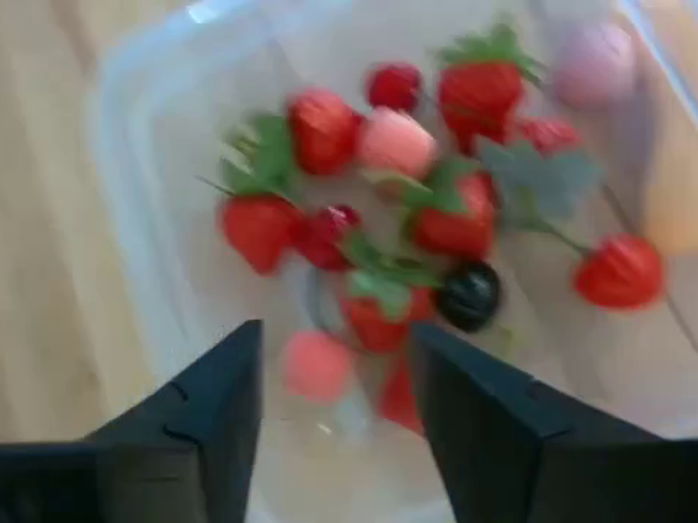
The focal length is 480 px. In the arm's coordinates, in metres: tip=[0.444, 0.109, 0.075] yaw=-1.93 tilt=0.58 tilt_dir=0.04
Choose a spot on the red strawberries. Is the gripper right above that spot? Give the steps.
Red strawberries: at (320, 127)
Going straight down, the gripper lands at: (373, 342)
Error right in the picture ≈ -0.017 m
Error up in the picture ≈ 0.077 m
Picture right, in the arm's axes = (cos(yaw), sin(yaw)) = (cos(-1.93), sin(-1.93)) = (-0.352, -0.936)
Picture up, in the arm's axes = (-sin(yaw), cos(yaw)) = (0.936, -0.352)
Move = error right * picture right + error up * picture up = -0.017 * (-0.352, -0.936) + 0.077 * (0.936, -0.352) = (0.078, -0.011) m
New position = tip + move = (0.444, 0.109) + (0.078, -0.011) = (0.522, 0.098) m
Length of the move = sqrt(0.078^2 + (-0.011)^2) = 0.079 m
Lined up (within 0.02 m)? 0.079 >= 0.02, so no
